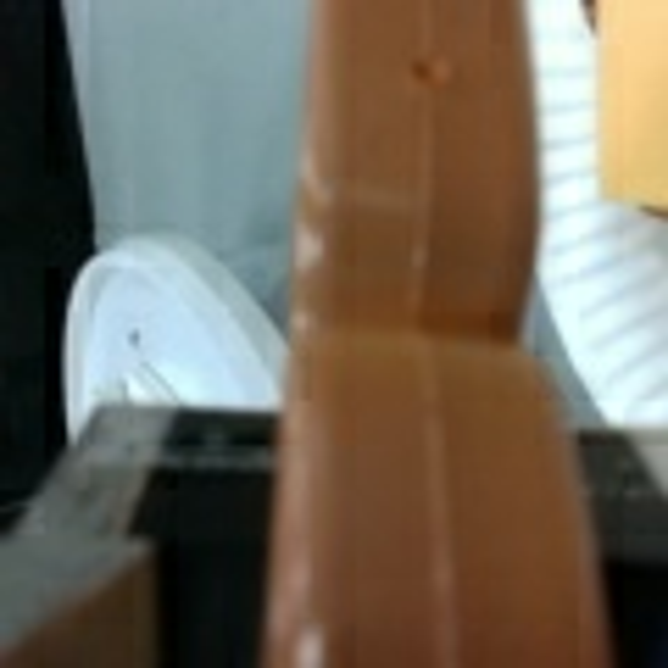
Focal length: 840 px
Give me the range from the camera to the spot at pixel (x=281, y=136). Use cm. Tell me briefly. Looks like 36.5 cm.
Give me the range from the camera to the spot at pixel (x=97, y=147). Use cm. Tell me briefly. Looks like 58.6 cm.
Give me the range from the camera to the spot at pixel (x=598, y=147). Use cm. Tell me briefly. Looks like 19.7 cm.
Give me the range from the camera to the spot at pixel (x=97, y=153). Use cm. Tell me briefly. Looks like 58.8 cm.
